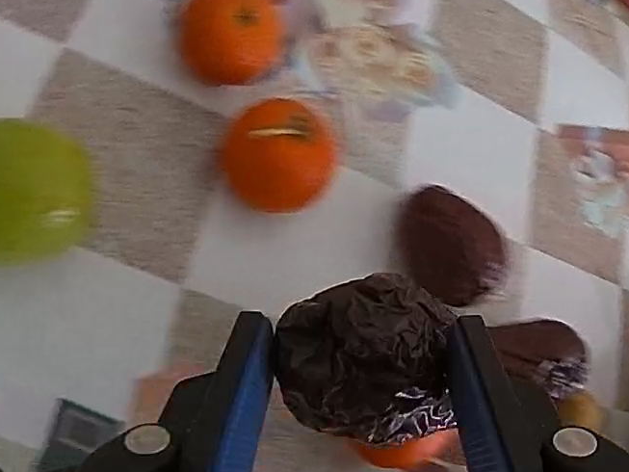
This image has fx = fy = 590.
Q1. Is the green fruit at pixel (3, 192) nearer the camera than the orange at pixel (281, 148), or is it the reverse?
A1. the green fruit

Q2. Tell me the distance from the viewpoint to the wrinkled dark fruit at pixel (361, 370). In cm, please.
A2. 11.0 centimeters

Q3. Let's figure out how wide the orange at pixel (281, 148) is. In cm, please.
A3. 3.5 centimeters

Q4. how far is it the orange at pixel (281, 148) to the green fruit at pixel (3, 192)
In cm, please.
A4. 8.1 centimeters

